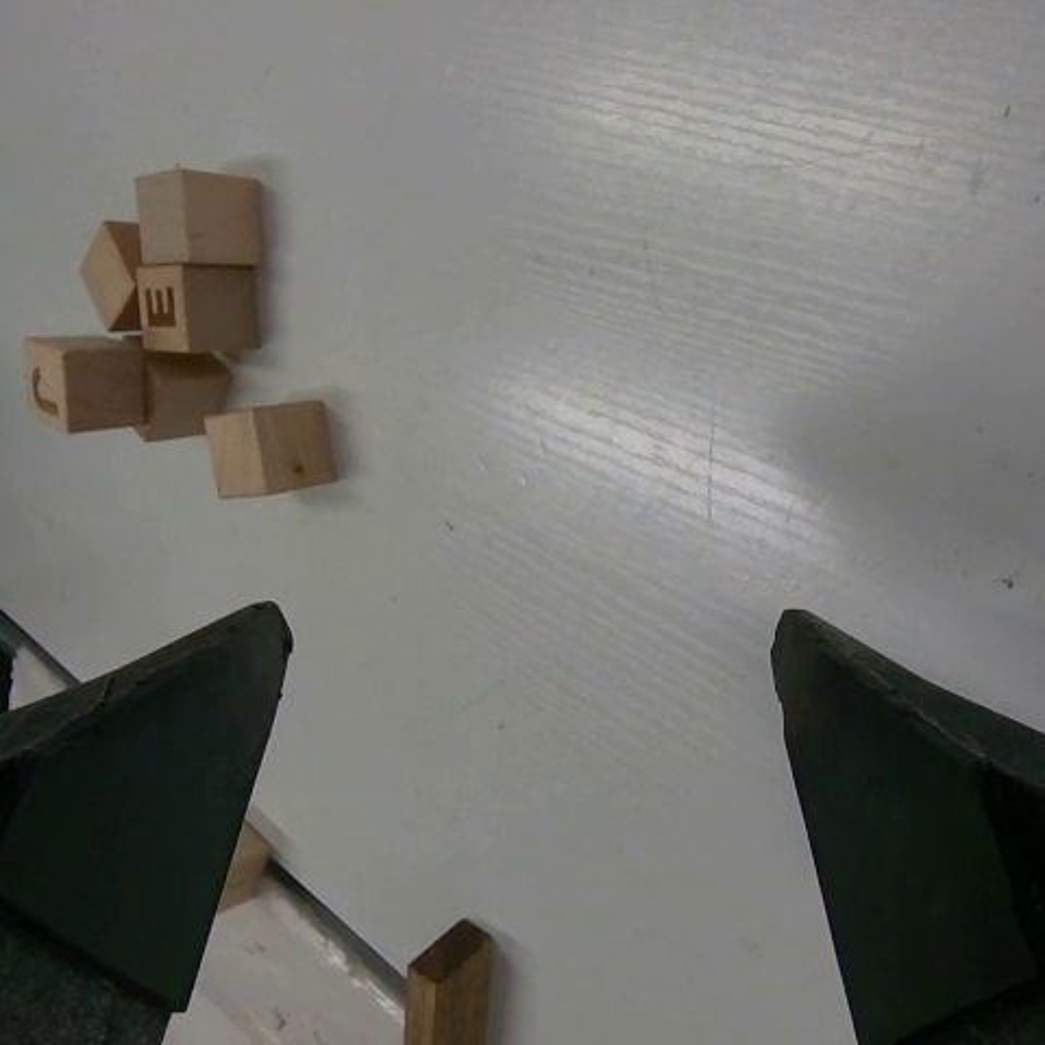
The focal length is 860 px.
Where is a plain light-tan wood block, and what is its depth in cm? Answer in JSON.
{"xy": [199, 216], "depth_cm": 28.7}
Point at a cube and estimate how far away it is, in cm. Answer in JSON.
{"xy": [112, 262], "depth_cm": 31.3}
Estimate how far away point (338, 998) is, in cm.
36.5
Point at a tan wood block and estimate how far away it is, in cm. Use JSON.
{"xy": [449, 978], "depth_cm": 28.9}
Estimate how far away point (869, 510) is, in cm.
19.9
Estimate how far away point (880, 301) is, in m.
0.189
